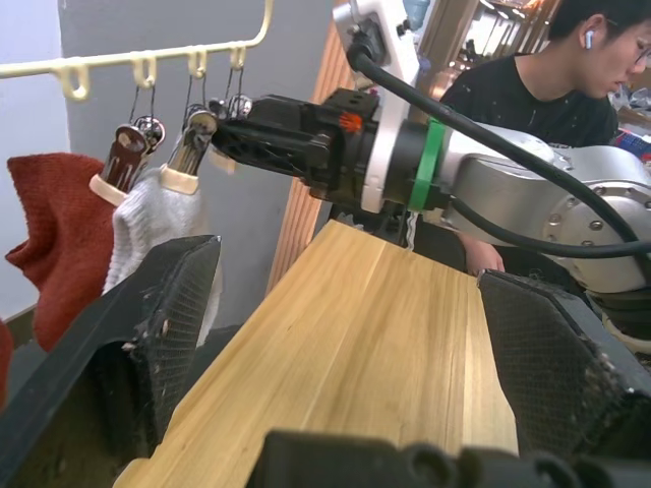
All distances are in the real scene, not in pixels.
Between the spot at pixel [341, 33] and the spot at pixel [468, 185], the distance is 98 millimetres.
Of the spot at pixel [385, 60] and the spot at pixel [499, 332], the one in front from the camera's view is the spot at pixel [499, 332].
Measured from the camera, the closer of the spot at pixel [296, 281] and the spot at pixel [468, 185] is the spot at pixel [468, 185].
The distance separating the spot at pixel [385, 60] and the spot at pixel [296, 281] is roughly 378 millimetres.
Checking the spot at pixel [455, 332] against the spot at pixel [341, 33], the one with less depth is the spot at pixel [341, 33].
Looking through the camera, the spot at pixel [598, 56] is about 782 millimetres away.
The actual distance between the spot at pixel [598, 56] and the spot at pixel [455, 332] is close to 648 millimetres.
